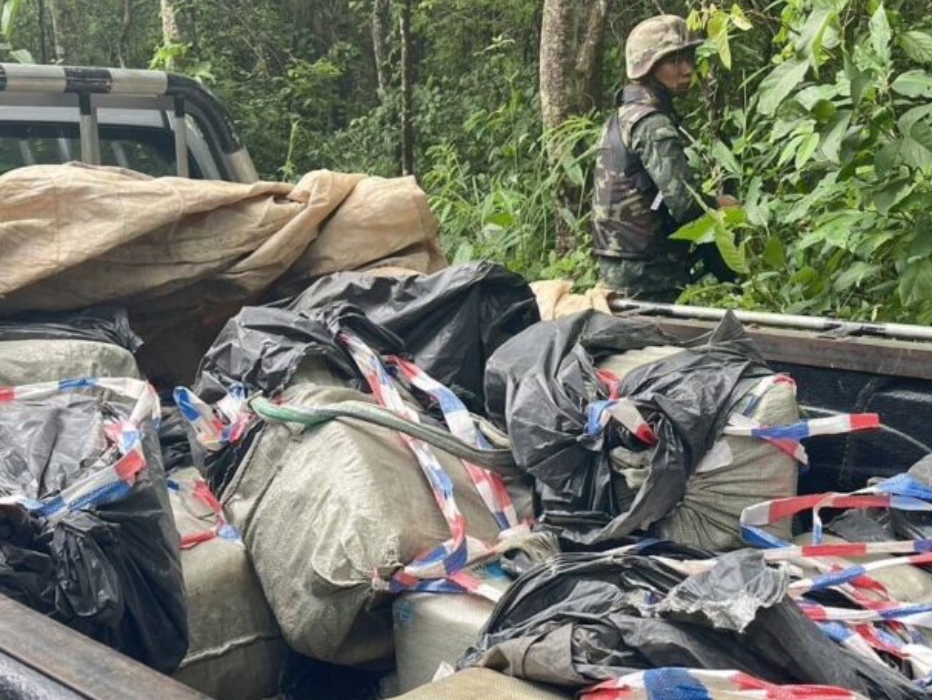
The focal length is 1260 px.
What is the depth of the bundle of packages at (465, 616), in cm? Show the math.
Endpoints: (394, 651), (557, 549)
True size ≈ 31.0 cm
Apparent size = √((557 - 394)² + (651 - 549)²) = 192 px
Distance = focal length · true size / apparent size = 1260 · 31.0 / 192 = 203.4 cm
